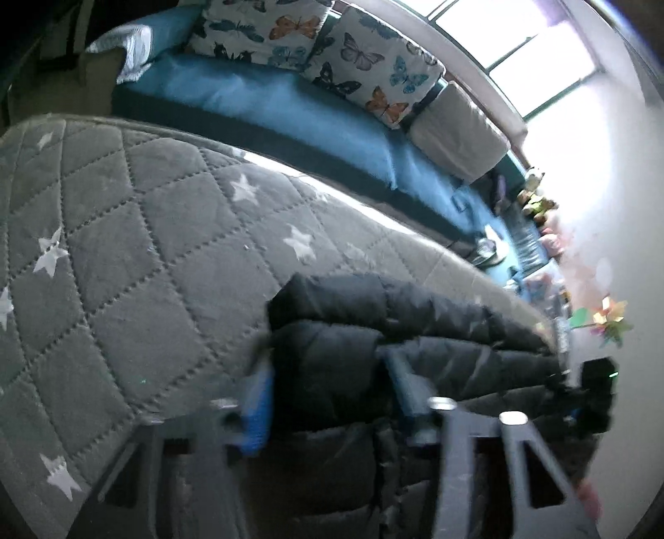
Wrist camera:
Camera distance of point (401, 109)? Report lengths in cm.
116 cm
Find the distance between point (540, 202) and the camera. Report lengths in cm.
168 cm
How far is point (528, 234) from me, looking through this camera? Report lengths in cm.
167 cm
